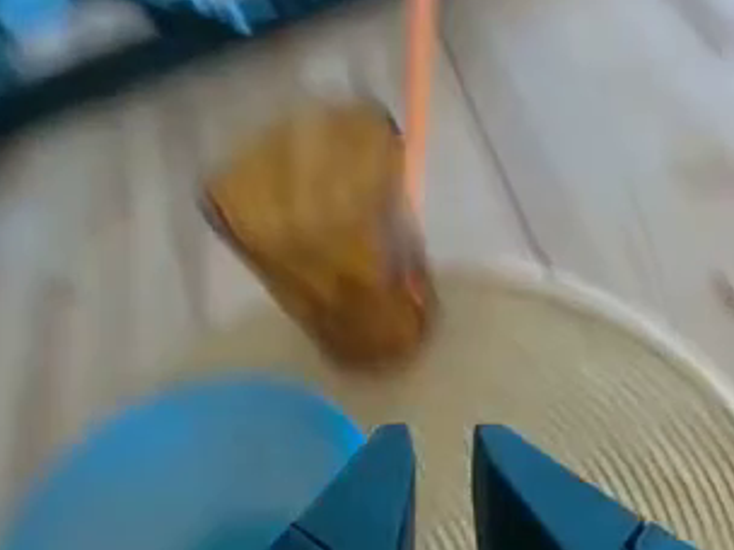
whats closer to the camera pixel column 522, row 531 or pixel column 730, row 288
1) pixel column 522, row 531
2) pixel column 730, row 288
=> 1
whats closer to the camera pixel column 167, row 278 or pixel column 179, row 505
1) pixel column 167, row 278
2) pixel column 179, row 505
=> 2
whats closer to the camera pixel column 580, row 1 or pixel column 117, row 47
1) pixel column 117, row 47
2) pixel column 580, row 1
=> 2
